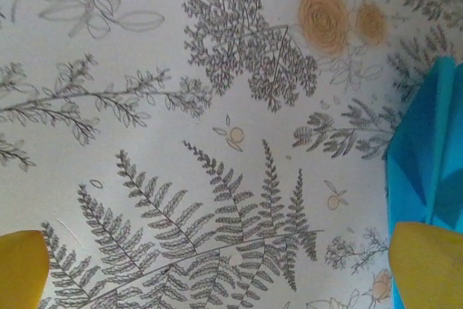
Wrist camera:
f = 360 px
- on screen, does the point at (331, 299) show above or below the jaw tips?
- Below.
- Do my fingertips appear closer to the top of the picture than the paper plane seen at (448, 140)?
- No.
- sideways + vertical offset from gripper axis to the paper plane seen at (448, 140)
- Right by 14.9 centimetres and down by 4.0 centimetres.
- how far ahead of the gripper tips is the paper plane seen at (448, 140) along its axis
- Approx. 12.4 centimetres.
